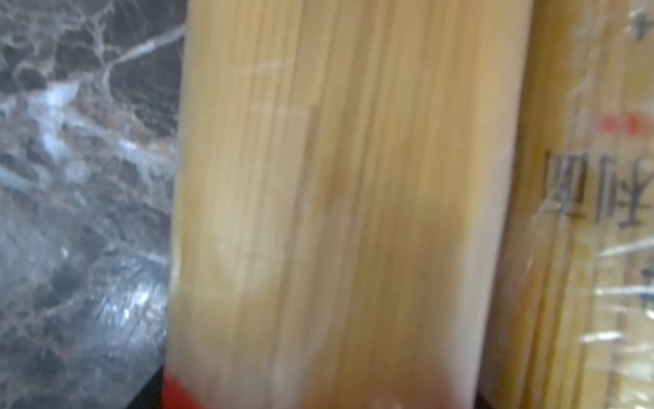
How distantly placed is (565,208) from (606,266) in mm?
13

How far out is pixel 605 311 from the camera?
82 mm

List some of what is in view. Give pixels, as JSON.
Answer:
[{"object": "red pack", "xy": [328, 131]}]

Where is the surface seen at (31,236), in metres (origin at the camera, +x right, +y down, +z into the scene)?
(-0.079, 0.008, 0.091)

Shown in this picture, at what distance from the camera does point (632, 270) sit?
80mm

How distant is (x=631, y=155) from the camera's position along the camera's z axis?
0.261 ft

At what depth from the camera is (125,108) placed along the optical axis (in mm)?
90

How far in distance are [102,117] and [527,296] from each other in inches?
4.52

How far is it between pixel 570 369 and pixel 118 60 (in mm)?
129

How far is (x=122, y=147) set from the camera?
9.2 cm

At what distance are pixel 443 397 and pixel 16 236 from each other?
108mm

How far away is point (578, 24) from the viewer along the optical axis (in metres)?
0.082

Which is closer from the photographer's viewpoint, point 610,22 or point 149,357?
point 610,22

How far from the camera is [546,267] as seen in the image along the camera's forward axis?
0.087 m

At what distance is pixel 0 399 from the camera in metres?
0.096

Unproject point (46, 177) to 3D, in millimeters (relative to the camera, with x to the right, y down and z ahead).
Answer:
(-75, -7, 90)
